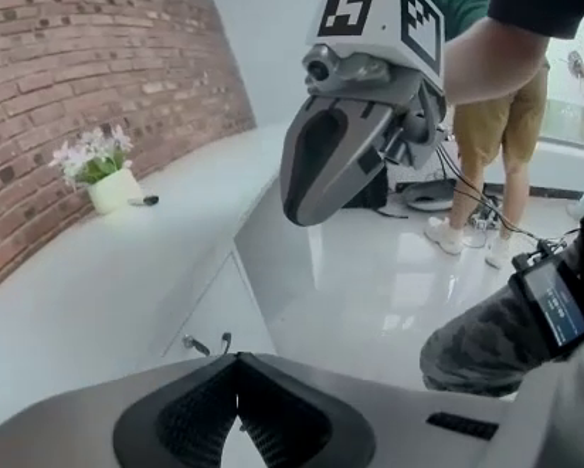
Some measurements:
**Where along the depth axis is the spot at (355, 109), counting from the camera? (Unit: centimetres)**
15.5 cm.

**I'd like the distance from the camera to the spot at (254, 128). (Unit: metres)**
1.726 m.

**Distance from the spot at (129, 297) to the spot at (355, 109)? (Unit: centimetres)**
23.6 cm.

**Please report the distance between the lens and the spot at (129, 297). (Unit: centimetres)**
14.1 cm.

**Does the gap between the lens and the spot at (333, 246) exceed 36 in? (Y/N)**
Y.

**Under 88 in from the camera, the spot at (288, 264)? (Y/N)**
Y.

